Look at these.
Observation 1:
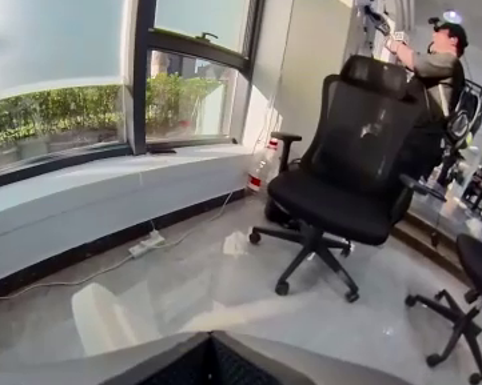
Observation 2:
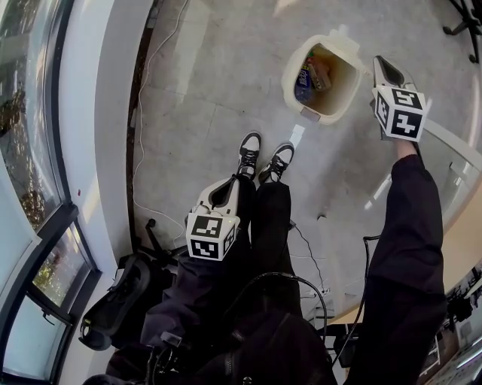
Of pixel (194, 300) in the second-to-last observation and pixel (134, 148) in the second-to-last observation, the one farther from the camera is pixel (134, 148) in the second-to-last observation.
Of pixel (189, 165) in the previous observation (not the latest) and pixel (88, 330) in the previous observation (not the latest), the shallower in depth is pixel (88, 330) in the previous observation (not the latest).
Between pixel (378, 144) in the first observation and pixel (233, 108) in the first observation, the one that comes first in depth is pixel (378, 144) in the first observation.
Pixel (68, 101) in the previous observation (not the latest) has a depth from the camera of 77.2 cm.
